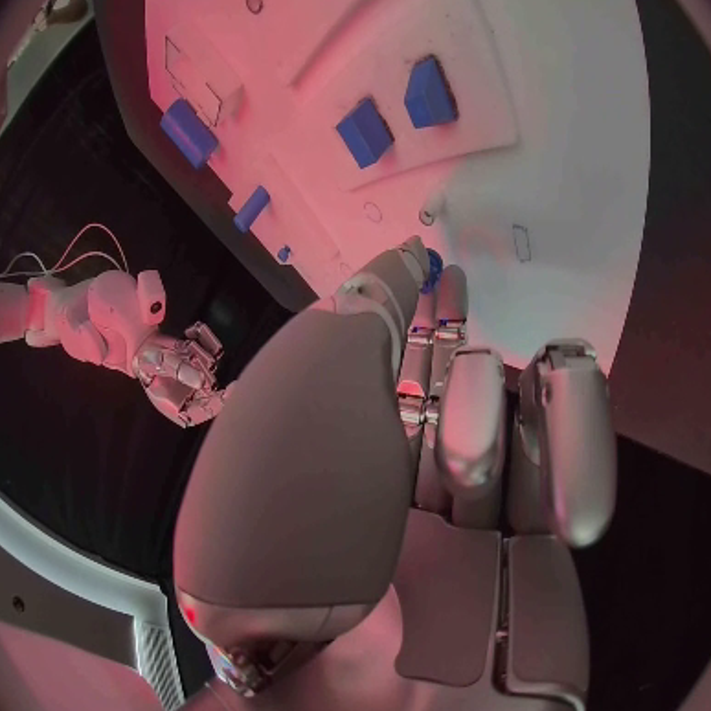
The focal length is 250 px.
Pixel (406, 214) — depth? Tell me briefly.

Estimated at 5.9 inches.

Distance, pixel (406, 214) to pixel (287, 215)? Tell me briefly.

I get 5.2 inches.

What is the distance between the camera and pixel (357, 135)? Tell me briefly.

The depth is 3.8 inches.

